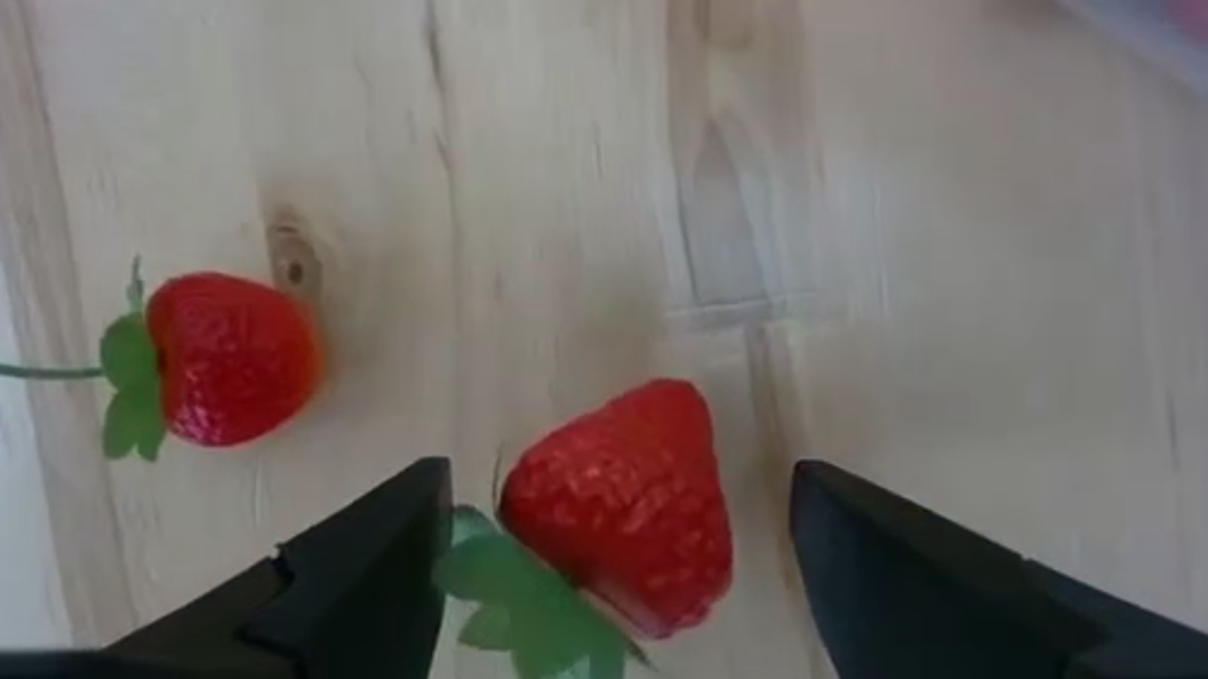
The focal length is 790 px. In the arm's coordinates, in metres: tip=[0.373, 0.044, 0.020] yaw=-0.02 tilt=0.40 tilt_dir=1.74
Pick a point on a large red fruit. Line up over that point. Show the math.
Large red fruit: at (612, 508)
Where the gripper would land: (625, 492)
Gap right in the image: about -0.002 m
Gap up in the image: about -0.001 m
Image right, in the arm's axes = (cos(yaw), sin(yaw)) = (cos(-0.02), sin(-0.02)) = (1.000, -0.020)
Image up, in the arm's axes = (-sin(yaw), cos(yaw)) = (0.020, 1.000)
Move = gap right * image right + gap up * image up = -0.002 * (1.000, -0.020) + (-0.001) * (0.020, 1.000) = (-0.002, -0.001) m
Goal = tip + move = (0.373, 0.044) + (-0.002, -0.001) = (0.371, 0.043) m
Distance to move = sqrt((-0.002)^2 + (-0.001)^2) = 0.002 m
Lined up before moving (within 0.02 m)? 0.002 < 0.02, so yes
